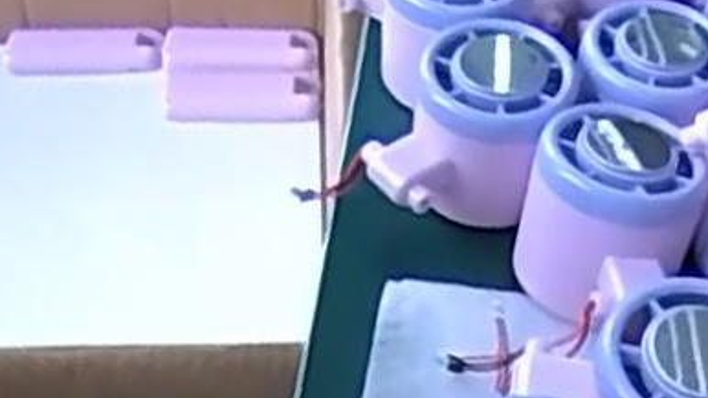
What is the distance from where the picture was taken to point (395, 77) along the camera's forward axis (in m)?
0.49

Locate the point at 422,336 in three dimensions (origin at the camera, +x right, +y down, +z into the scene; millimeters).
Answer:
(22, 44, 414)

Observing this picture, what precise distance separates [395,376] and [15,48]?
59.4 centimetres

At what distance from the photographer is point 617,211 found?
38.5cm

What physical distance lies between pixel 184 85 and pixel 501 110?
52.3 centimetres

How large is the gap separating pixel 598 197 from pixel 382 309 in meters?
0.09

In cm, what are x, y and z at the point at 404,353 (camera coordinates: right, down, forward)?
(1.6, 4.9, 41.1)

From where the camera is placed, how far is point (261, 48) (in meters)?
0.91

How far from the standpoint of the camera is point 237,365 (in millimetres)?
522

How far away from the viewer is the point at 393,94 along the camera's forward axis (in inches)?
19.54

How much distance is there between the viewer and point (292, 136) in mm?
866

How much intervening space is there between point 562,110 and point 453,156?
0.135 feet

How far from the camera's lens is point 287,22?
0.93 m

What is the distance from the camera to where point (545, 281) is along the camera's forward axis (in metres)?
0.41

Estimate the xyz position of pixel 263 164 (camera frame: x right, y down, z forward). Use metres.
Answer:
(-0.061, -0.024, 0.871)

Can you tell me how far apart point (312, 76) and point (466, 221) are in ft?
1.46

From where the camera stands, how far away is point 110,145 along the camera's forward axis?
896 millimetres

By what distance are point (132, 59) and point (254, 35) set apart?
0.09 m
